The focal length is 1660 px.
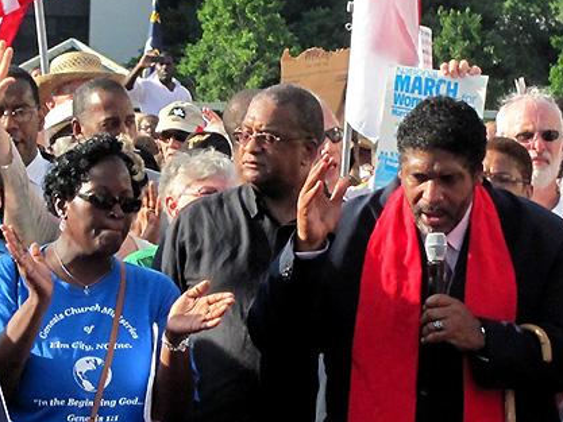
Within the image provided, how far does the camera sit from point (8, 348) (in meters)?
4.75

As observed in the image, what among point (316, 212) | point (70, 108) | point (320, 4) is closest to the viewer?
point (316, 212)

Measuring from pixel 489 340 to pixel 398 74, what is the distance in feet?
11.6

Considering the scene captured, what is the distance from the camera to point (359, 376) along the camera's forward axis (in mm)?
4920

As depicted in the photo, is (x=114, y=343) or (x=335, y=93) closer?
(x=114, y=343)

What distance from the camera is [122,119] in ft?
26.7

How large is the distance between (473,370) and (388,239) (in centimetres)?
46

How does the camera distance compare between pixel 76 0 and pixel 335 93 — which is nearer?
pixel 335 93

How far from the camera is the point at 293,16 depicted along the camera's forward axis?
163 feet

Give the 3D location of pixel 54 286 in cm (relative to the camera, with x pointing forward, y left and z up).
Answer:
(503, 69, -23)

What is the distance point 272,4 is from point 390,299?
3721 cm

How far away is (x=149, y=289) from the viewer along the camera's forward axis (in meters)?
5.12

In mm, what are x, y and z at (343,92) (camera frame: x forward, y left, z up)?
(11338, -424, 811)

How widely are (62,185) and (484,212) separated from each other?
4.29 feet

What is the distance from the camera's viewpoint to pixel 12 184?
6444 mm

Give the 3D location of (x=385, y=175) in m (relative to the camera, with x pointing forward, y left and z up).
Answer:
(7.56, -0.47, 0.16)

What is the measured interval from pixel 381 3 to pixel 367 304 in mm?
3976

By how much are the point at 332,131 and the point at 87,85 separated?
137cm

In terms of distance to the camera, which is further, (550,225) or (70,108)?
(70,108)

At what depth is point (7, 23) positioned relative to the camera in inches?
482

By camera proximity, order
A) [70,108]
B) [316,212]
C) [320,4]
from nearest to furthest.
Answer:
1. [316,212]
2. [70,108]
3. [320,4]

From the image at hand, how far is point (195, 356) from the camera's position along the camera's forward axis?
550 centimetres

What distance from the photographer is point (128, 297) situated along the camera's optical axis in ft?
16.6
